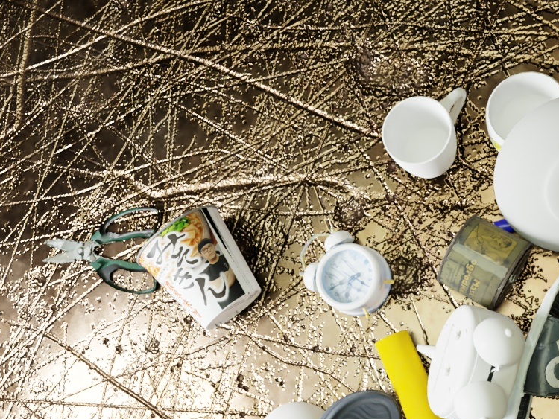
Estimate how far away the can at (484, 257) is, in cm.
77.9
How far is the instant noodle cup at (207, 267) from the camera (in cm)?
87.3
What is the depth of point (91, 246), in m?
0.970
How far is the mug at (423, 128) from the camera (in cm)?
81.7
